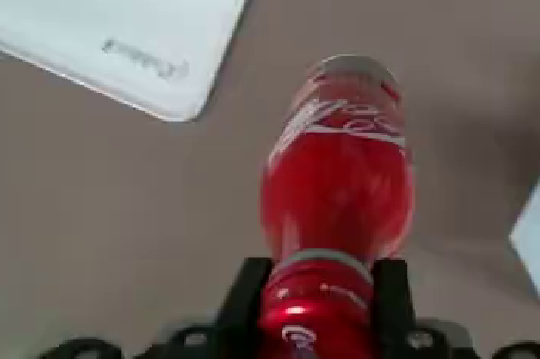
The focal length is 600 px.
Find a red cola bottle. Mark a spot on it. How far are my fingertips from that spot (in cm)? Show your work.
Where the fingertips would meet: pixel (326, 290), depth ≈ 15.6 cm
Red cola bottle: pixel (336, 172), depth ≈ 17.2 cm
Forward = object depth − fingertip depth = 17.2 − 15.6 = 1.6 cm
Right of the fingertips ≈ 0.2 cm
Down from the fingertips ≈ -2.9 cm
Total distance = √(forward² + right² + down²) = √(1.6² + 0.2² + (-2.9)²) = 3.3 cm
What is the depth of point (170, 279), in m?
0.654
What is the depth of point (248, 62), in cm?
60.4
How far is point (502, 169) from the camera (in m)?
0.623
